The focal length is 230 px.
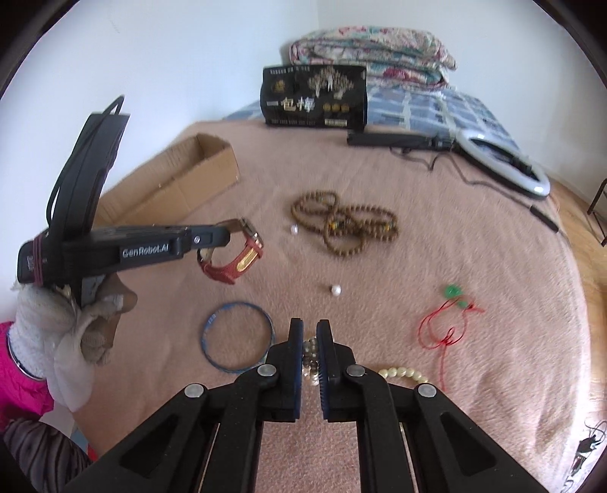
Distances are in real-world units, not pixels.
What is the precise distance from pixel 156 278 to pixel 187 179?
0.139m

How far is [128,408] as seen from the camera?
157 mm

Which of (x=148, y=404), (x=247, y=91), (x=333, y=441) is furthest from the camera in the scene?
(x=247, y=91)

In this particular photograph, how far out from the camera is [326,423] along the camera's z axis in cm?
14.8

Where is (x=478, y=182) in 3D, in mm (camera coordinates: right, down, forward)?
(296, -138, 299)

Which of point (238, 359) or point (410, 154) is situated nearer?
point (238, 359)

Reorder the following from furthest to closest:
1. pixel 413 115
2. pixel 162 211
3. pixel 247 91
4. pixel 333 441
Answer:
pixel 247 91 > pixel 413 115 > pixel 162 211 > pixel 333 441

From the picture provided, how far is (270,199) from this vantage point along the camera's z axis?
0.311 m

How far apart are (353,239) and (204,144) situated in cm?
35.5

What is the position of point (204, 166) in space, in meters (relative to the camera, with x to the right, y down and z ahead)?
(-0.141, -0.136, 0.287)

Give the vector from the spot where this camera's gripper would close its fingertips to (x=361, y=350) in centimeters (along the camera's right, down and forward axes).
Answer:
(4.6, 3.6, 5.0)

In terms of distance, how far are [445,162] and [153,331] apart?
1.671 feet

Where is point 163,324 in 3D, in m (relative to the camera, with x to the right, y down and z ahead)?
(-0.153, 0.066, 0.213)

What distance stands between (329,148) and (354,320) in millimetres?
324

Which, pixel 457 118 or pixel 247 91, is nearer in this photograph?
pixel 457 118

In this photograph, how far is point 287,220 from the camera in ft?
0.925

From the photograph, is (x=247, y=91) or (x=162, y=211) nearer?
(x=162, y=211)

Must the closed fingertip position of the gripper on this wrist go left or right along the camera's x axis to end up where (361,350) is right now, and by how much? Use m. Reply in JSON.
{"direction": "right", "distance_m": 0.045}

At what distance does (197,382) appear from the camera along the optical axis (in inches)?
6.89

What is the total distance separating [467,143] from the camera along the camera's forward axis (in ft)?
1.093

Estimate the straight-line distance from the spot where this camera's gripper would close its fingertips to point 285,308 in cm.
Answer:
8.5

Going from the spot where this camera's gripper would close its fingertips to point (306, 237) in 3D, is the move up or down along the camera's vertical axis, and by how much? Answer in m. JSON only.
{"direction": "up", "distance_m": 0.065}

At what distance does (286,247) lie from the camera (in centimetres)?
25.6

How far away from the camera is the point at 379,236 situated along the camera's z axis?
0.243 metres

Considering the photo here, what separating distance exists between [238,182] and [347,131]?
257 millimetres

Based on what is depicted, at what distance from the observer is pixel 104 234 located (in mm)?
93

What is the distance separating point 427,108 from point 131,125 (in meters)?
0.913
